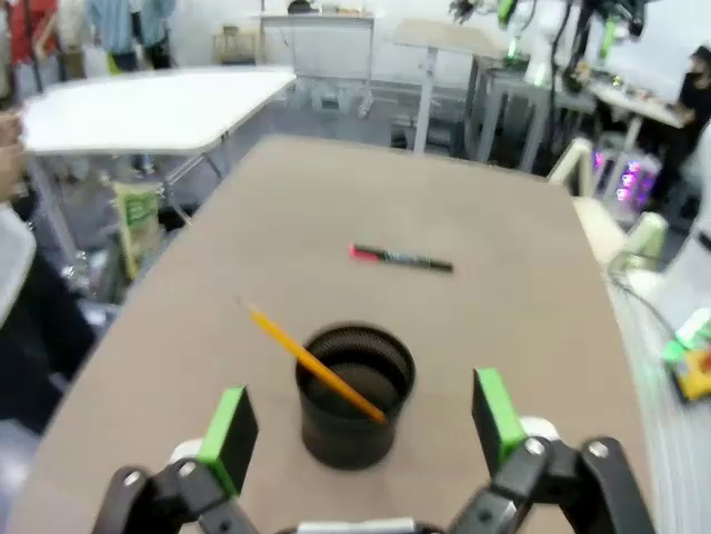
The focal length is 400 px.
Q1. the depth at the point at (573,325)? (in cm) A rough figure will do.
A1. Approximately 44 centimeters

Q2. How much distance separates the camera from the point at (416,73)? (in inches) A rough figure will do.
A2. Approximately 143 inches

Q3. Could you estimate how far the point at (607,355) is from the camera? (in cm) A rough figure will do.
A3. Approximately 41 centimeters

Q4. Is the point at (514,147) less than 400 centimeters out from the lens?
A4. Yes

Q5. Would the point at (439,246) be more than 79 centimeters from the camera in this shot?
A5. No

